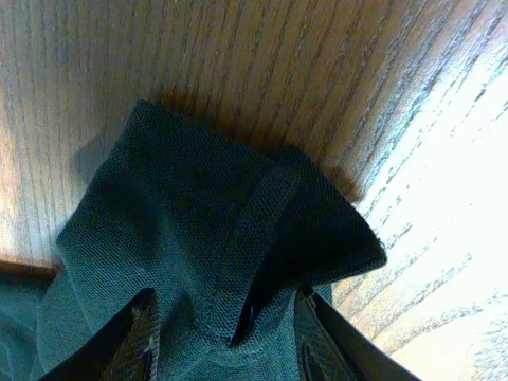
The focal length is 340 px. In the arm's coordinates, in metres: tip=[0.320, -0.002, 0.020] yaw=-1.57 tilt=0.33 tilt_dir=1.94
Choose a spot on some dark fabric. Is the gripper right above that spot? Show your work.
Dark fabric: pixel (212, 222)
Spot straight below the gripper: (223, 314)
Offset right in the image ~ -0.007 m
Offset up in the image ~ 0.022 m
Image right, in the arm's axes = (cos(yaw), sin(yaw)) = (cos(-1.57), sin(-1.57)) = (0.001, -1.000)
Image up, in the arm's axes = (-sin(yaw), cos(yaw)) = (1.000, 0.001)
Move = offset right * image right + offset up * image up = -0.007 * (0.001, -1.000) + 0.022 * (1.000, 0.001) = (0.022, 0.007) m
Goal = tip + move = (0.320, -0.002) + (0.022, 0.007) = (0.342, 0.005) m
Length of the move = sqrt(0.022**2 + 0.007**2) = 0.023 m
Lined up (within 0.02 m)? 0.023 >= 0.02, so no
